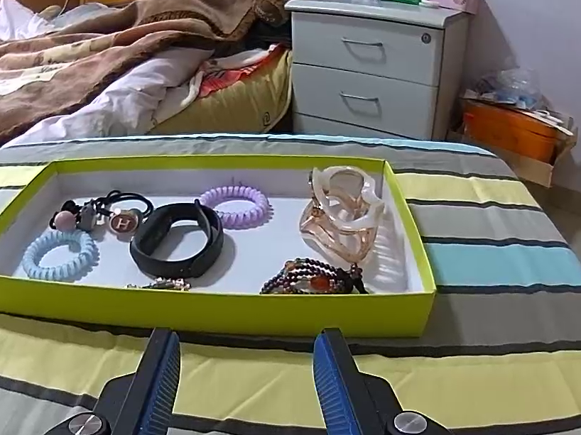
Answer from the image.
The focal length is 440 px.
Operator: is the black wristband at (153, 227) more than 3cm across
(Y/N)
Robot: Y
Operator: Assuming the camera doesn't move, which way should the black wristband be pushed sideways so it sits in the horizontal centre of the image?
Robot: Right
